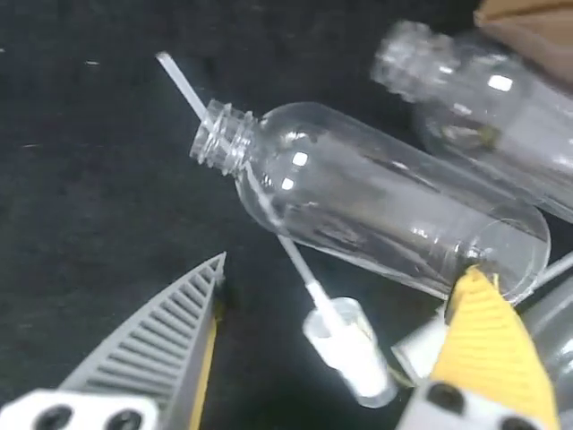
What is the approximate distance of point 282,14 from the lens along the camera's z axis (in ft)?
0.439

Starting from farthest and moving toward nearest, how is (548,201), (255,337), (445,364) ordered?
(255,337), (548,201), (445,364)

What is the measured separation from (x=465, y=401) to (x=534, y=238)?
0.076 meters

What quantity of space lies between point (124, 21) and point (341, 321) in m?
0.136

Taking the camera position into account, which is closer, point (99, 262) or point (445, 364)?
point (445, 364)

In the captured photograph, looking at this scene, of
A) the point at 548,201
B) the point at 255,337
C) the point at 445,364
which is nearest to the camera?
the point at 445,364

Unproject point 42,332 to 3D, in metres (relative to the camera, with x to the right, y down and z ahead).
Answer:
(-0.095, 0.050, 0.166)

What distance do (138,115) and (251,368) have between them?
0.114 metres

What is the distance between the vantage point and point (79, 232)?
154 millimetres

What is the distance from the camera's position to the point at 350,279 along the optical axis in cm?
16.6

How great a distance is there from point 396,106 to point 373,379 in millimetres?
109

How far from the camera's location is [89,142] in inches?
5.68

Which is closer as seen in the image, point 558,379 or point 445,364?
point 445,364

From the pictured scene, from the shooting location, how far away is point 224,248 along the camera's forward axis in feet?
0.521

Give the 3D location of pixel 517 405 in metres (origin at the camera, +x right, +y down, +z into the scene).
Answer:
(0.047, 0.038, 0.079)

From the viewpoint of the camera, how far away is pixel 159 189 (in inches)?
5.93

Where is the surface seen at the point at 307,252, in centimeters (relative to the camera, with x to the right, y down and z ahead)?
(1.2, 1.7, 16.2)

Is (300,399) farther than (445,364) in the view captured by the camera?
Yes

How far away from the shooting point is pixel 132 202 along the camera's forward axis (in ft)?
0.497

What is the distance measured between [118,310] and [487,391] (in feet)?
0.442

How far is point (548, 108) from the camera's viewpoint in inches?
4.50

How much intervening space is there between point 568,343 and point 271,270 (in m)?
0.133

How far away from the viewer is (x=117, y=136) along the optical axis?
144mm
